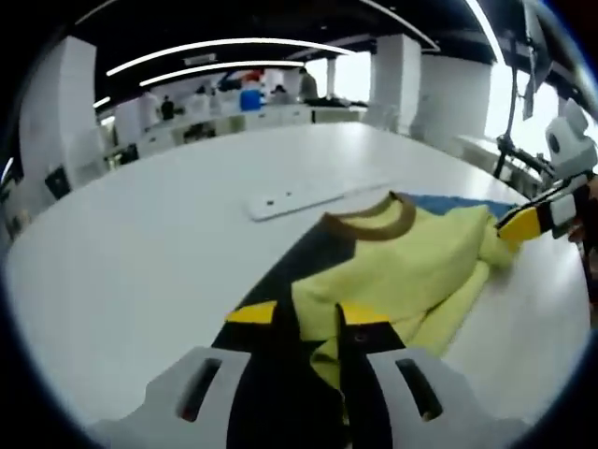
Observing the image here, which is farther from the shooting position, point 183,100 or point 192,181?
point 183,100

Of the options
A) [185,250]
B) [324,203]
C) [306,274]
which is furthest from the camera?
[324,203]

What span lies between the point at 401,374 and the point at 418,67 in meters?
4.944

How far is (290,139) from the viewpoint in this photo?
55.7cm

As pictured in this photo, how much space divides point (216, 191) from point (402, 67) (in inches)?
172.33

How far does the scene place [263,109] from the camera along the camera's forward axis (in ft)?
5.980

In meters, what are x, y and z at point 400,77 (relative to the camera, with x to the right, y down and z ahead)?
(1.891, -2.877, 2.876)

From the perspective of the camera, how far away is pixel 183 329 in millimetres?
110

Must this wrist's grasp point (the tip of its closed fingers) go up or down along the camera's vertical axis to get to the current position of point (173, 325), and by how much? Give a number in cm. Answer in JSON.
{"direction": "down", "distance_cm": 3.0}

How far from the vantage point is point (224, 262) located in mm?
170

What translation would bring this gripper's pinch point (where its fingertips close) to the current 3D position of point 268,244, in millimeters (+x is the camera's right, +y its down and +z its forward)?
(-34, -27, 68)

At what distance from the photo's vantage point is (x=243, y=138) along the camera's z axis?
0.589 m

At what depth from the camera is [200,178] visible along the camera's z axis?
332mm

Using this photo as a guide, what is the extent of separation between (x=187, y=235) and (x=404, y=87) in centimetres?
440.0

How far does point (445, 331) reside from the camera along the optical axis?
3.97 inches

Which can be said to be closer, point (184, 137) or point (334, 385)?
point (334, 385)

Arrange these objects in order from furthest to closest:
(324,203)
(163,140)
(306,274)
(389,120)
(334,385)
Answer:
(389,120) > (163,140) > (324,203) > (306,274) > (334,385)

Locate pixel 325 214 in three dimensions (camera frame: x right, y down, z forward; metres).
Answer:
(0.022, -0.007, 0.222)

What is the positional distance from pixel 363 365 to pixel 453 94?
4.863 m

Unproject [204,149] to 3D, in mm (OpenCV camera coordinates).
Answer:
(-309, -216, 518)

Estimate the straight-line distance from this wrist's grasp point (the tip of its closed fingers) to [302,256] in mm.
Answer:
52

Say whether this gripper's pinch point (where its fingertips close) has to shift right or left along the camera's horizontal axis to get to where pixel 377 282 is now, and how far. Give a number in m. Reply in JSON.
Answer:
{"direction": "right", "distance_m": 0.056}

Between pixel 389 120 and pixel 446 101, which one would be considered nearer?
pixel 389 120

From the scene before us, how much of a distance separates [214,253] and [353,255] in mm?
133

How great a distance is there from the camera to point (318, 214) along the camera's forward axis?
238mm

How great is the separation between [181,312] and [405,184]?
36.7 cm

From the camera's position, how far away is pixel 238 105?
5.924 feet
